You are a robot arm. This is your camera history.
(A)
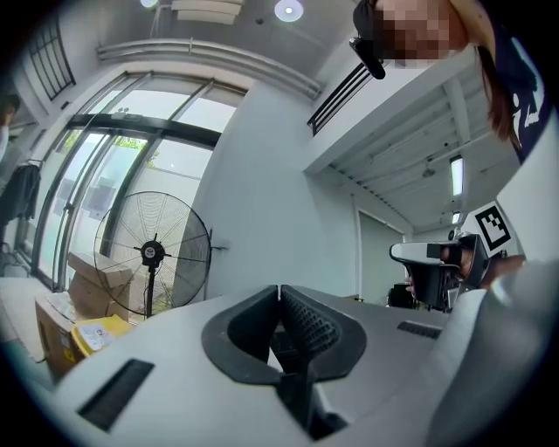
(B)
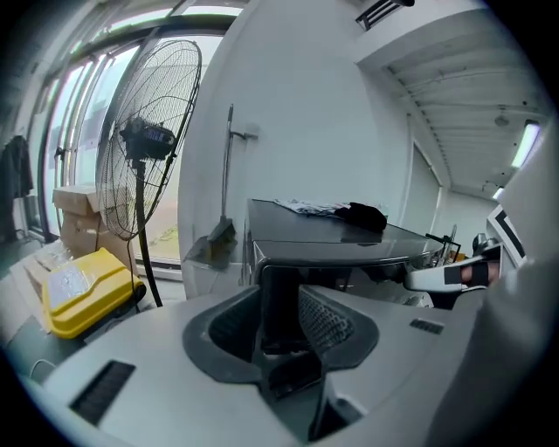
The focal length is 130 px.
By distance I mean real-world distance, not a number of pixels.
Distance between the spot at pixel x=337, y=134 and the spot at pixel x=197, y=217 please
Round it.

Approximately 1.2 m.

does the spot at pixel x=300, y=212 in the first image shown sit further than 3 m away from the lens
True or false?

False.

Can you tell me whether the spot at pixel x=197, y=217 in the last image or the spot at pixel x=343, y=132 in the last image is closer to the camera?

The spot at pixel x=197, y=217 in the last image.

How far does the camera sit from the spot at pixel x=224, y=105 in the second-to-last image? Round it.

Approximately 2.1 m.

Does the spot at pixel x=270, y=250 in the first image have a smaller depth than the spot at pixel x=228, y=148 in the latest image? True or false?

False.

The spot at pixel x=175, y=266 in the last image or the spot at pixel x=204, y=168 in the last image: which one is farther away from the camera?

The spot at pixel x=175, y=266 in the last image.

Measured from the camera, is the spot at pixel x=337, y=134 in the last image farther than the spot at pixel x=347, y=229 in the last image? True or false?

True.

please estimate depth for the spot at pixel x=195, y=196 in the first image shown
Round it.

Approximately 1.2 m.

